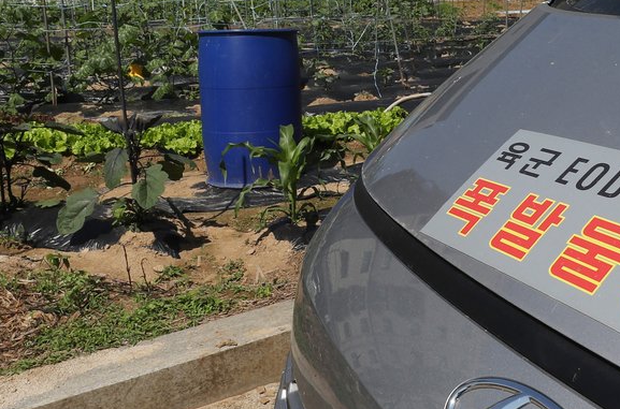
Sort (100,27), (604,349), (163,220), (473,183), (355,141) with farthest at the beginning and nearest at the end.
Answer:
(100,27), (355,141), (163,220), (473,183), (604,349)

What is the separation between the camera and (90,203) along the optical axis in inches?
146

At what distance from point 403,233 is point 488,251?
192 mm

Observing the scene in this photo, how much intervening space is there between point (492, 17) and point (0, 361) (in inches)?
478

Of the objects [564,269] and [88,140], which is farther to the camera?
[88,140]

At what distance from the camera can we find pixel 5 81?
689cm

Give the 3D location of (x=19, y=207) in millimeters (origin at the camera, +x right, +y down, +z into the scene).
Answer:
(-1571, -1, 4316)

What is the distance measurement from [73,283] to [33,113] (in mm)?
4946

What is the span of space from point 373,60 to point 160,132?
506 centimetres

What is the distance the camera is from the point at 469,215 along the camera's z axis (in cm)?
112

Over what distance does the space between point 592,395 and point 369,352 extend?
0.35m

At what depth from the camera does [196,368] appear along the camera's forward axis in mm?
2786

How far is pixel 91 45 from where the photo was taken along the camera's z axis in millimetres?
10131

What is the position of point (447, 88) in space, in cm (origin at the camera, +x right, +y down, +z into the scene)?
(30, -25, 160)

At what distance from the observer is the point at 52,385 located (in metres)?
2.71

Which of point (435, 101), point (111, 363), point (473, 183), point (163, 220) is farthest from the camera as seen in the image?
point (163, 220)

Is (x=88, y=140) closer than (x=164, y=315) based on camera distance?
No

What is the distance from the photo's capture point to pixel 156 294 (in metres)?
3.45

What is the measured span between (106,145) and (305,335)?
189 inches

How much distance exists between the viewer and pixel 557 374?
2.77 ft

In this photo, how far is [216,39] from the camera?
463 centimetres

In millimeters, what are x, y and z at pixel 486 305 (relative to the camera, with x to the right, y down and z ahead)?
(227, 127, 974)

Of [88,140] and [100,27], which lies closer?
[88,140]
